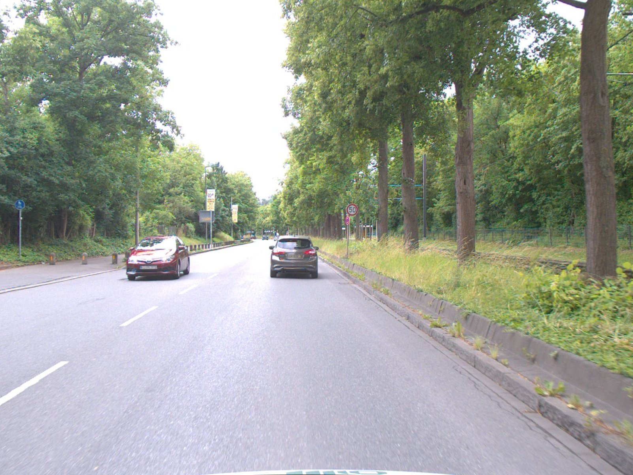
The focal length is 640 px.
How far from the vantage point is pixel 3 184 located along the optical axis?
29.9 metres

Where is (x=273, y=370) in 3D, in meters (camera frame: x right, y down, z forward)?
(-0.48, 1.44, 7.28)

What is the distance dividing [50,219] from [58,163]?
5.35 m

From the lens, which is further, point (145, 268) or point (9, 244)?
point (9, 244)

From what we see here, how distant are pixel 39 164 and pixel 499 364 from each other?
29.9 metres

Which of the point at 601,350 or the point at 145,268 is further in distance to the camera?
the point at 145,268

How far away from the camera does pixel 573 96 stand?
3899 centimetres

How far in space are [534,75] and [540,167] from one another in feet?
110

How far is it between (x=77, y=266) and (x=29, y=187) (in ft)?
16.8

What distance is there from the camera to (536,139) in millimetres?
41751

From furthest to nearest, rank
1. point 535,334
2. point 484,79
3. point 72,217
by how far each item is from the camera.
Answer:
point 72,217
point 484,79
point 535,334

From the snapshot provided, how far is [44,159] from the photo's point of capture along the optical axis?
33.4m

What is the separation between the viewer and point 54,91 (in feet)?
106

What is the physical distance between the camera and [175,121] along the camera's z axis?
3632 centimetres

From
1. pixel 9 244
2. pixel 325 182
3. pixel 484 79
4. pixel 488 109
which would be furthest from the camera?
pixel 325 182

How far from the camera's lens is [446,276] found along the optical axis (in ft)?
47.9

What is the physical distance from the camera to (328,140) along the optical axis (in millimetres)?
33978

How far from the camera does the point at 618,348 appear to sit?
649cm

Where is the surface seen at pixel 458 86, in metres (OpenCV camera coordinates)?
(3.99, -4.04, 17.99)

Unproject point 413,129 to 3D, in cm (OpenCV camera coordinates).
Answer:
(337, -359, 2229)

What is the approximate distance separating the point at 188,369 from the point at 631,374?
4.57 metres

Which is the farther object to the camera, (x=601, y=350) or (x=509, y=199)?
(x=509, y=199)

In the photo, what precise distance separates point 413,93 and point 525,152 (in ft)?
82.7
